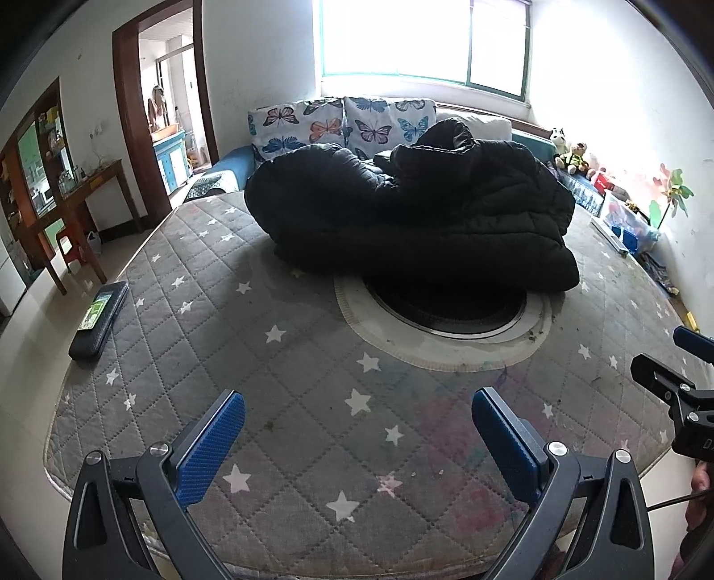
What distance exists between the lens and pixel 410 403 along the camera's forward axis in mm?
283

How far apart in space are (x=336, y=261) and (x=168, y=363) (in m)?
0.28

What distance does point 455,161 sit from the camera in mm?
305

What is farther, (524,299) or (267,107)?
(267,107)

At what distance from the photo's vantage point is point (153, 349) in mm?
329

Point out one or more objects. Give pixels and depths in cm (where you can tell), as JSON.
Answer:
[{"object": "dark flat case", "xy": [101, 319]}, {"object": "wooden table", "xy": [93, 181]}, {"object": "grey star-patterned mattress", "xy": [277, 357], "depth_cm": 32.3}, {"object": "bulky black quilted coat", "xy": [414, 214], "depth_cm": 36.1}]

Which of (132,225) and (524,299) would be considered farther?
(132,225)

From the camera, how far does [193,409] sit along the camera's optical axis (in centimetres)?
27.2

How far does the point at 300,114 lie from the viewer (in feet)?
5.02

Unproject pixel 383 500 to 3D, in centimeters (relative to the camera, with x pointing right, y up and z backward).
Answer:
(2.4, -17.6, -21.4)

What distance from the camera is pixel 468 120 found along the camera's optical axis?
164.2cm

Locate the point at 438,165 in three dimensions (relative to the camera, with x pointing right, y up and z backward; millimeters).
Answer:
(105, 188, -313)

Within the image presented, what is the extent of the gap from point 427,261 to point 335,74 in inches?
104.43

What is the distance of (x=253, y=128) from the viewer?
1.54 meters

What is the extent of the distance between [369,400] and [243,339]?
181 mm

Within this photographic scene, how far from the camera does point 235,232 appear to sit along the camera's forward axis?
526mm

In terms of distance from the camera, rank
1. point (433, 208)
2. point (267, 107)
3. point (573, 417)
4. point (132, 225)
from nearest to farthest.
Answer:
1. point (573, 417)
2. point (433, 208)
3. point (267, 107)
4. point (132, 225)

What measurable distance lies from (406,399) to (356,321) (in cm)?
12.2
